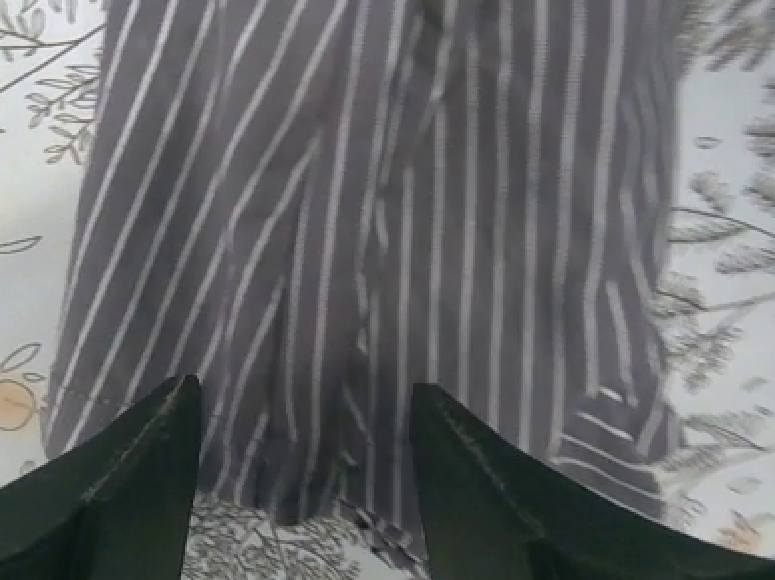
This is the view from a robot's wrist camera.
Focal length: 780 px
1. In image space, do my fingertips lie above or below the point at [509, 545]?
Above.
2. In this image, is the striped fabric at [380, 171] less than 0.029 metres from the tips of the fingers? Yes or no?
No.
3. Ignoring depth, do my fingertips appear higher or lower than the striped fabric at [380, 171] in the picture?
Lower.
